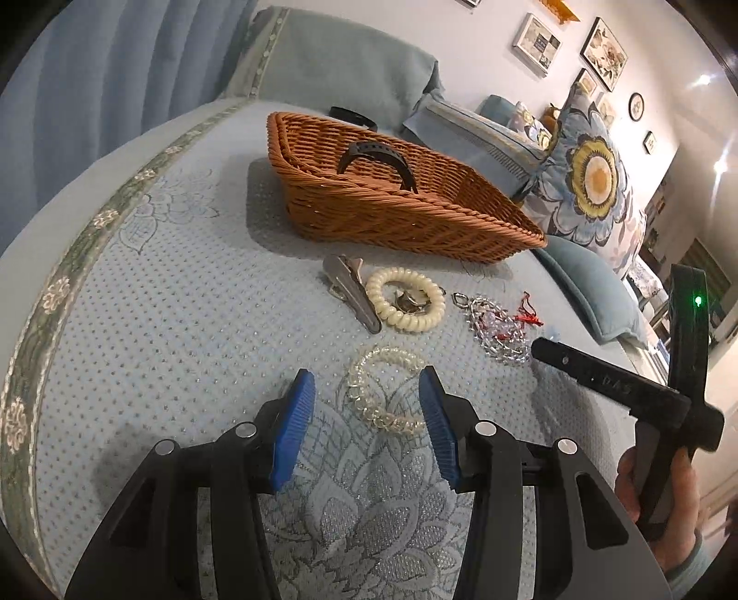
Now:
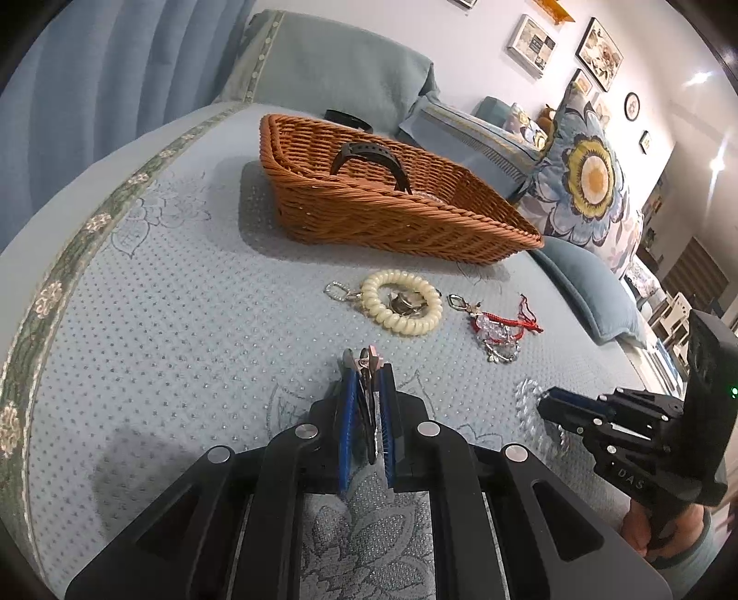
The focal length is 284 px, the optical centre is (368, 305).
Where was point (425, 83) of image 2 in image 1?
[429, 81]
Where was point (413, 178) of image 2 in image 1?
[418, 177]
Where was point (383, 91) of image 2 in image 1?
[388, 88]
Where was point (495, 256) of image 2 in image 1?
[499, 254]
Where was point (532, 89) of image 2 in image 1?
[536, 88]
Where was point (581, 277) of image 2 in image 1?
[584, 277]
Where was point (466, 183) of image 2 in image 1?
[470, 182]
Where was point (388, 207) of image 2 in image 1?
[395, 206]
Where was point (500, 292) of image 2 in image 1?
[503, 290]
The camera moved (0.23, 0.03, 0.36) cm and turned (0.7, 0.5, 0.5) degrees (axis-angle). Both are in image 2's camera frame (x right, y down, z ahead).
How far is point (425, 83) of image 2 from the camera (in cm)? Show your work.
Same point in image 1: (429, 81)
Lens distortion: too large to triangulate
Estimated depth ≈ 97.0 cm
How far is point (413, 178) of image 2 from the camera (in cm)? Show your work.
Same point in image 1: (418, 177)
Lens distortion: too large to triangulate
Estimated depth ≈ 34.3 cm
